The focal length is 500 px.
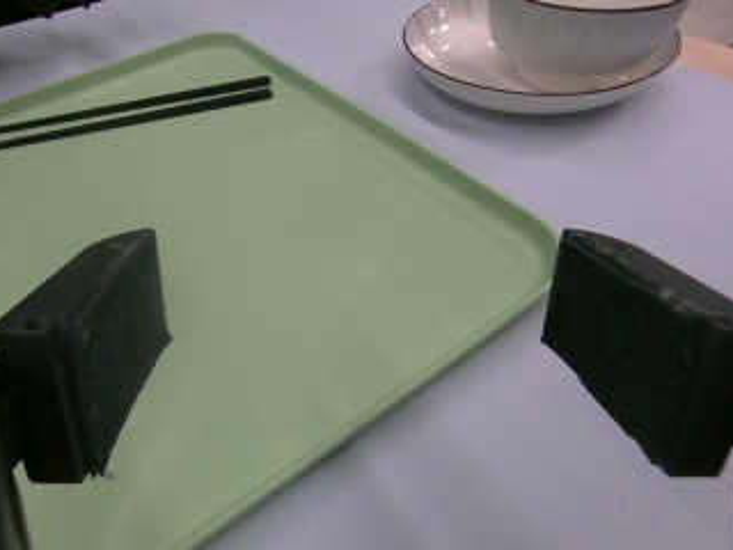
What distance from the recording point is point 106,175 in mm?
307

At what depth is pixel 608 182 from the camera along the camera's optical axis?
28.9 centimetres

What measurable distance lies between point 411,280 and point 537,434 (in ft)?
0.284

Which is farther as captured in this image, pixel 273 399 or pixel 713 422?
pixel 273 399

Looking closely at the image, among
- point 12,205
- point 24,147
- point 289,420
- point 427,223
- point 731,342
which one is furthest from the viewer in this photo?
point 24,147

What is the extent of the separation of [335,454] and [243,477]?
3.4 centimetres

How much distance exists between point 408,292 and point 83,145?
0.257 m

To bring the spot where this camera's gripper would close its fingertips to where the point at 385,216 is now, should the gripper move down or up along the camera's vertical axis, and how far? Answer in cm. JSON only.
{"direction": "up", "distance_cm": 3.8}

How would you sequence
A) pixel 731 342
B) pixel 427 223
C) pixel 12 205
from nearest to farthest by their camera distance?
pixel 731 342 → pixel 427 223 → pixel 12 205

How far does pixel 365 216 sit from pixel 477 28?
9.40 inches

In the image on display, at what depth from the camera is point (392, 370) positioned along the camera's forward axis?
20.7 cm

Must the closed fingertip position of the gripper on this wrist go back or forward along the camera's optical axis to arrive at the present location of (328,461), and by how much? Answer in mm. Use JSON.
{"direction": "forward", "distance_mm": 71}

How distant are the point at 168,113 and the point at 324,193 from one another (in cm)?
15.6

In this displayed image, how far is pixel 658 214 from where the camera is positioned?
0.882 feet

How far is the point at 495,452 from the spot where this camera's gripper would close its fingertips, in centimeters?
10.3

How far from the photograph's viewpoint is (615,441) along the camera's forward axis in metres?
0.186

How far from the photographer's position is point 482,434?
0.190 meters

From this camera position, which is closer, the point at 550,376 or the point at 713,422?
the point at 713,422

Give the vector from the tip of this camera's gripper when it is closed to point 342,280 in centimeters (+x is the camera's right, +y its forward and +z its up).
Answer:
(-1.2, 12.8, 0.4)

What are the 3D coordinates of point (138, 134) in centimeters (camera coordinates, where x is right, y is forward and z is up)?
(-16.1, 33.8, 9.9)

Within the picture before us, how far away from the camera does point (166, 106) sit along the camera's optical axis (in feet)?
1.188

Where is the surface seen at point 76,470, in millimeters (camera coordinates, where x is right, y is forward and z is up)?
(-43, 70, -29)

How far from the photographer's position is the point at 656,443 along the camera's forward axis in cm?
8.3

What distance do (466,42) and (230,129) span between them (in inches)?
7.98

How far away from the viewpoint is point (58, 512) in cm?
17.0

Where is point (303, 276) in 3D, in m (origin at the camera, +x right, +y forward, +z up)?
(-0.031, 0.244, -0.001)
